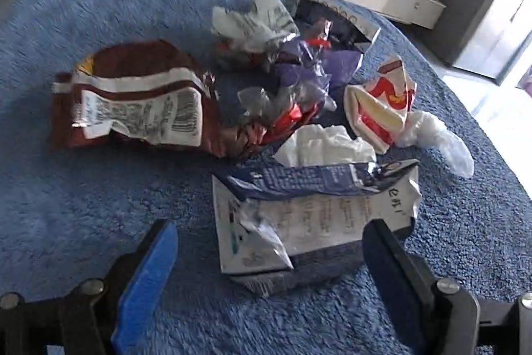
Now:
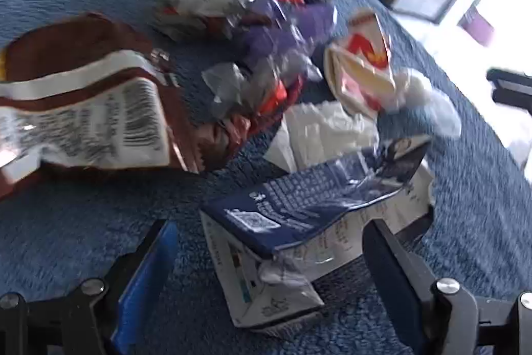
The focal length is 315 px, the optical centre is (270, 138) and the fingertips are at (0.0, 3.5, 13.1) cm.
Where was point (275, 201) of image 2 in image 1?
[268, 180]
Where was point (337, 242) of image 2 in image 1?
[319, 230]
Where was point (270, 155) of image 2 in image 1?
[278, 156]
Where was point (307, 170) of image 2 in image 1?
[300, 167]
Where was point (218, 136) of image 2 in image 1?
[240, 136]
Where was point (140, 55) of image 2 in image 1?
[193, 73]
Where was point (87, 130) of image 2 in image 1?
[147, 118]
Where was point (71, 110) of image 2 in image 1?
[138, 104]
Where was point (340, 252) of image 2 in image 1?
[320, 238]
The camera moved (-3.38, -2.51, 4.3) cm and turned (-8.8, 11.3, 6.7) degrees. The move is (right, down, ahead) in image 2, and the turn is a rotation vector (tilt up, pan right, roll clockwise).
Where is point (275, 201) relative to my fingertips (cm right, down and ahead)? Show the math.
Same point in image 1: (268, 180)
Lens distortion: small
With the camera's turn undone = (268, 180) rotated by (8.8, -11.3, -6.7) degrees = (207, 135)
Shift in x = 207 - 275 = -68 px
Pixels from centre = 207 - 270 = -63 px
Depth = (focal length × move right - pixels from centre × move ahead) / shift = (315 × (-3.38) - (-63) × 4.3) / (-68) = (-1064.7 - (-270.9)) / (-68) = -793.8 / (-68) = 11.7 cm
Right of the camera = (x - centre x) × depth / focal length = (275 - 270) × 11.7 / 315 = 0.2 cm
Down from the camera = (y - centre y) × depth / focal length = (201 - 138) × 11.7 / 315 = 2.3 cm
From the fingertips = (right, down, depth) - fingertips = (0.2, 2.3, 11.7) - (0.0, 3.5, 13.1) = (0.2, -1.2, -1.4) cm
Between the fingers? maybe
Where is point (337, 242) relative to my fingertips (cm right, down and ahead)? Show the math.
Same point in image 1: (319, 230)
Lens distortion: small
With the camera's turn undone = (319, 230) rotated by (8.8, -11.3, -6.7) degrees = (263, 176)
Shift in x = 263 - 337 = -74 px
Pixels from centre = 263 - 270 = -7 px
Depth = (focal length × move right - pixels from centre × move ahead) / shift = (315 × (-3.38) - (-7) × 4.3) / (-74) = (-1064.7 - (-30.1)) / (-74) = -1034.6 / (-74) = 14.0 cm
Right of the camera ≈ 3.1 cm
Down from the camera ≈ 4.8 cm
From the fingertips = (right, down, depth) - fingertips = (3.1, 4.8, 14.0) - (0.0, 3.5, 13.1) = (3.1, 1.3, 0.9) cm
Between the fingers? maybe
